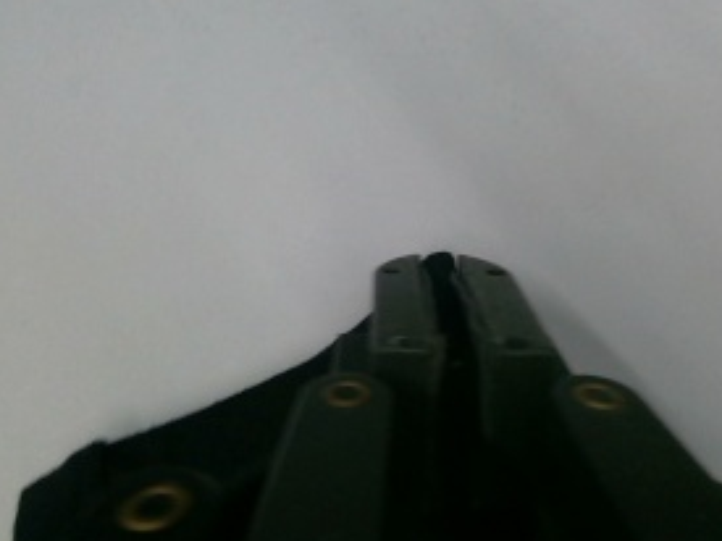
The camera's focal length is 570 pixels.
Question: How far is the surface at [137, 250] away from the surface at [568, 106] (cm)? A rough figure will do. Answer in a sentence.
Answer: A string stretched from the surface at [137, 250] to the surface at [568, 106] would measure 11 centimeters.

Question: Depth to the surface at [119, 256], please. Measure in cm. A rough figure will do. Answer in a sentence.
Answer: In this image, the depth of the surface at [119, 256] is roughly 14 centimeters.

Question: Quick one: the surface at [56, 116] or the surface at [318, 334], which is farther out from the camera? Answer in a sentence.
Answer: Comparing the surface at [56, 116] and the surface at [318, 334], the more distant object is the surface at [56, 116].

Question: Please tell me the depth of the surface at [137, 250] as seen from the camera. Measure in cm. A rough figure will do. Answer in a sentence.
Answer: The z-distance from the camera to the surface at [137, 250] is 14 centimeters.

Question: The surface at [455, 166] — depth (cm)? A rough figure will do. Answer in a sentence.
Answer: The scene depth at the surface at [455, 166] is 14 centimeters.

